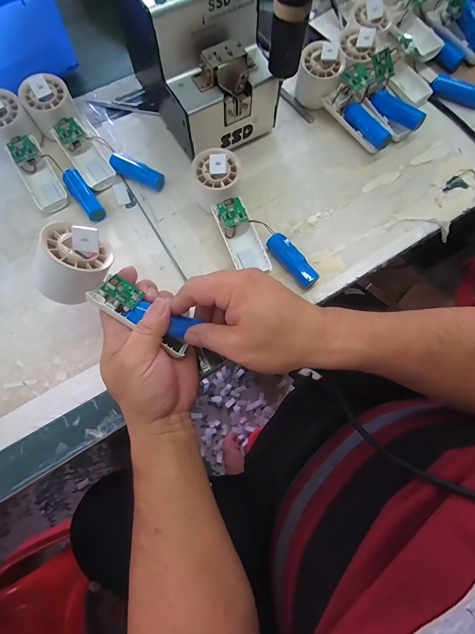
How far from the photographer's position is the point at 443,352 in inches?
9.81

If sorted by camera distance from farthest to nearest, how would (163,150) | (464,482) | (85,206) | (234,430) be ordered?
(234,430) > (163,150) > (85,206) > (464,482)

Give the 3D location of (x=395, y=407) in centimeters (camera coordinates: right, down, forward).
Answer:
(17.8, 10.2, 35.1)

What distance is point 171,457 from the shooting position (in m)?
0.274

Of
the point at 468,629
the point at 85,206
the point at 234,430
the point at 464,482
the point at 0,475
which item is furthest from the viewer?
the point at 234,430

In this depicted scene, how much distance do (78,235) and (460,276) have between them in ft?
3.914

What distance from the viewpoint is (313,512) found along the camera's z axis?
0.920 ft

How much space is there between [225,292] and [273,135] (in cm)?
30.7

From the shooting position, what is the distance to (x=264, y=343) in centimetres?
23.9

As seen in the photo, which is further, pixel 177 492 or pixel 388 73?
pixel 388 73

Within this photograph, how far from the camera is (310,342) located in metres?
0.243

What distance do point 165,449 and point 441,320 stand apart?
258 mm

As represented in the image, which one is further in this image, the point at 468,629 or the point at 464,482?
the point at 464,482

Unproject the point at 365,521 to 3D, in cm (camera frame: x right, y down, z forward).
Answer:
(10.4, 16.5, 25.2)

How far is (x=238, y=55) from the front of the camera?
1.109 feet

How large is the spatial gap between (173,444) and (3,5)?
537 millimetres

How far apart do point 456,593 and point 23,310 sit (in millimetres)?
450

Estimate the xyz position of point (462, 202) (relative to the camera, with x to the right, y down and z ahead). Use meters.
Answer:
(0.286, -0.145, 0.396)

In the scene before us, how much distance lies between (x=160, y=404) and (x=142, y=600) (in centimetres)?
14.2

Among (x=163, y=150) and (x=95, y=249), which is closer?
(x=95, y=249)

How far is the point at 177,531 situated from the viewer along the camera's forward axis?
0.837ft

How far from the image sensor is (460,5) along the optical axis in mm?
436

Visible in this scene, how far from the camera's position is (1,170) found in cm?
41.0
